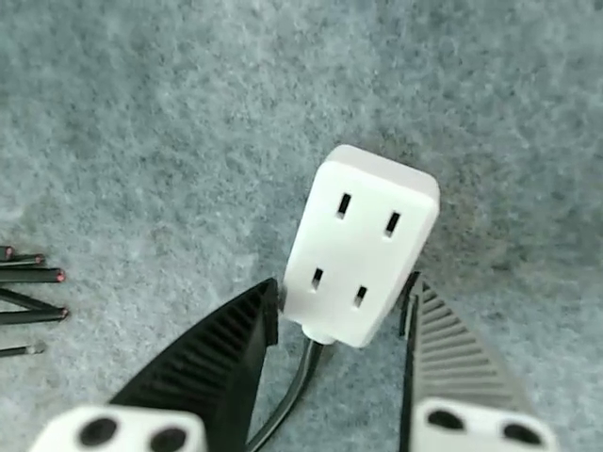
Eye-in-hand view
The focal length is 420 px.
### how far between pixel (263,85) and the white plastic four-slot outlet block at (360,250)
Measure in inches. Leave out the unit.
2.0

### Find the depth of the white plastic four-slot outlet block at (360,250). Measure in inches. Leave out the unit.
4.2

### Tell me: pixel (263,85) or pixel (29,141), which is nearer the camera?
pixel (263,85)

